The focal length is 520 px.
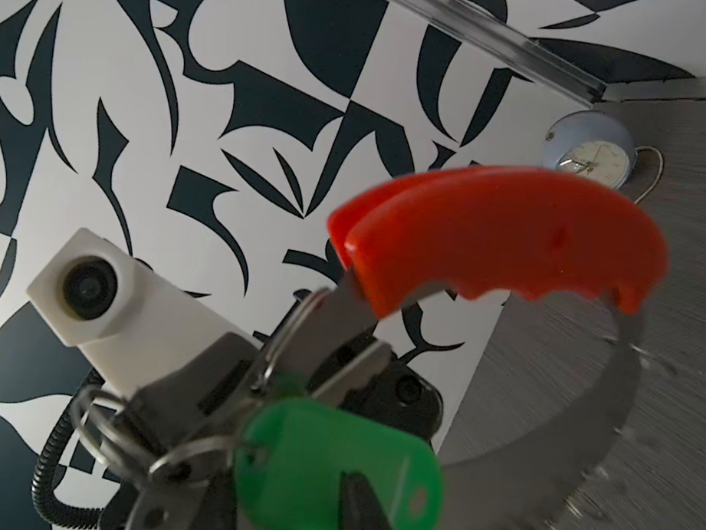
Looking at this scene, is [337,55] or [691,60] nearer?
[691,60]

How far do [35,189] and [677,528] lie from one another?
721mm

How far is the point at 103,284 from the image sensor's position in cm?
17.9

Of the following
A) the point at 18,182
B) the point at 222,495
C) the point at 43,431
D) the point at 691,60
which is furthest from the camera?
the point at 43,431

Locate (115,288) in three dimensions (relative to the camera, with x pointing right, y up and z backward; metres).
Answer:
(-0.086, -0.007, -0.179)

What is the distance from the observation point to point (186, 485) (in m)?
0.092

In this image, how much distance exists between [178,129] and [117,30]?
0.440 feet

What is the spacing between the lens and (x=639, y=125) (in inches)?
23.99

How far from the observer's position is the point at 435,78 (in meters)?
0.699

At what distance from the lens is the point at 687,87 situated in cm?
59.2

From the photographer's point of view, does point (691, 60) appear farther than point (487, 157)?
No

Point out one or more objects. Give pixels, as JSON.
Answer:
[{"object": "green plastic tag", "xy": [330, 471]}, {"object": "red-orange grip", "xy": [492, 234]}]

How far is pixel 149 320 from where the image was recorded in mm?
184

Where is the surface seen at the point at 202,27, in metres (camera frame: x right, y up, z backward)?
(-0.192, 0.281, -0.607)

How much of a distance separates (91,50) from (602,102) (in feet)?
2.216

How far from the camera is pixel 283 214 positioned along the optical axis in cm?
69.5

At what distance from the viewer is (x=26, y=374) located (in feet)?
2.163

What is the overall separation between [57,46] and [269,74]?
260 millimetres
